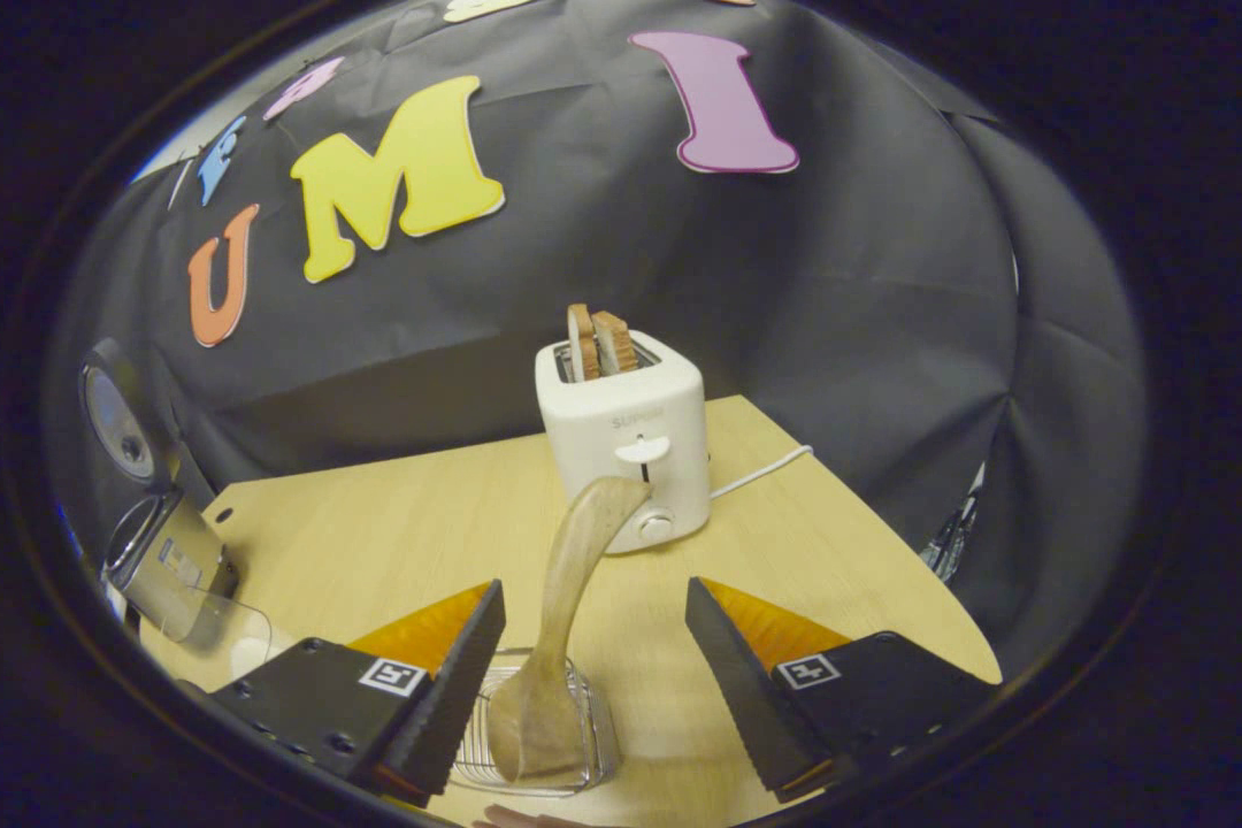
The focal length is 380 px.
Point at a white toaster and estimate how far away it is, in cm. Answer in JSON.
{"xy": [625, 418], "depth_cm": 25.2}
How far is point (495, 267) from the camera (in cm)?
40.2
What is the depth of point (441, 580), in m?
0.314
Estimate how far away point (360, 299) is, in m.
0.433
